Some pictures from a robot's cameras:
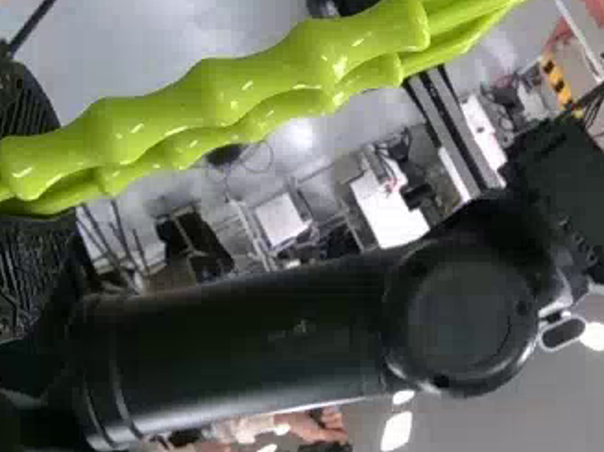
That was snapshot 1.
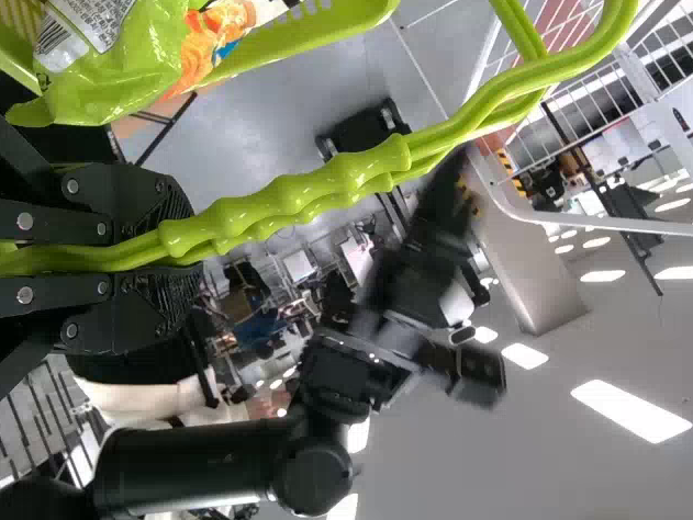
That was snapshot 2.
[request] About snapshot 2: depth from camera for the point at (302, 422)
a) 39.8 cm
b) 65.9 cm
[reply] a) 39.8 cm
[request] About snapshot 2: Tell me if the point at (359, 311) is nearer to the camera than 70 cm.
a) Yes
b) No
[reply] a) Yes
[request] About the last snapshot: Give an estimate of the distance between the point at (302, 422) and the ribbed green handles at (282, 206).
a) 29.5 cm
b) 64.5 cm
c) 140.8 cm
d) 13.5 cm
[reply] a) 29.5 cm
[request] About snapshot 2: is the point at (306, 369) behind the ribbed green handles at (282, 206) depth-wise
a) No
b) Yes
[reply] b) Yes
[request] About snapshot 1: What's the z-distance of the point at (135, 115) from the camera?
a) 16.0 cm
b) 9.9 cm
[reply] a) 16.0 cm
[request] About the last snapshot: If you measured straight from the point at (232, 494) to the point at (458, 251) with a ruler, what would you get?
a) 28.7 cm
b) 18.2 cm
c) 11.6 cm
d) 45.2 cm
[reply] a) 28.7 cm
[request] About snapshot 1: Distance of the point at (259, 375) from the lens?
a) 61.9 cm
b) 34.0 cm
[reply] b) 34.0 cm
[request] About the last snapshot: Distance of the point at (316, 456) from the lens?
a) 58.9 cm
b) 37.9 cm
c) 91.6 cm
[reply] b) 37.9 cm
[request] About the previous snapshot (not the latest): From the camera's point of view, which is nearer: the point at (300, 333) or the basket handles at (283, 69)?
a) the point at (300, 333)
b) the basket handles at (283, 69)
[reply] b) the basket handles at (283, 69)
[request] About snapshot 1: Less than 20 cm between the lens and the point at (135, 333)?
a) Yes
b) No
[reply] b) No
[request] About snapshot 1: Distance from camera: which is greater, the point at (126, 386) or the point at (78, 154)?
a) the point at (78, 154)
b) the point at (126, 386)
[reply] b) the point at (126, 386)
